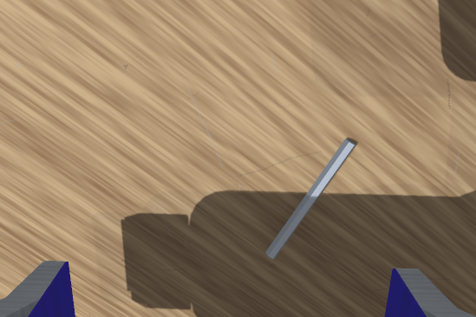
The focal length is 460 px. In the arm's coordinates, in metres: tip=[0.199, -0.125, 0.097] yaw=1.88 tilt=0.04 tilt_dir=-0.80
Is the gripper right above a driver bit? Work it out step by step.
Driver bit: at (310, 197)
Where the gripper would land: (231, 256)
Error right in the picture ≈ 0.020 m
Error up in the picture ≈ 0.020 m
Picture right, in the arm's axes = (cos(yaw), sin(yaw)) = (cos(1.88), sin(1.88)) = (-0.304, 0.953)
Picture up, in the arm's axes = (-sin(yaw), cos(yaw)) = (-0.953, -0.304)
Move = error right × picture right + error up × picture up = 0.020 × (-0.304, 0.953) + 0.020 × (-0.953, -0.304) = (-0.025, 0.013) m
Target = tip + move = (0.199, -0.125) + (-0.025, 0.013) = (0.174, -0.112) m
Distance to move = √((-0.025)² + 0.013²) = 0.028 m
Lined up (within 0.02 m)? 0.028 ≥ 0.02, so no
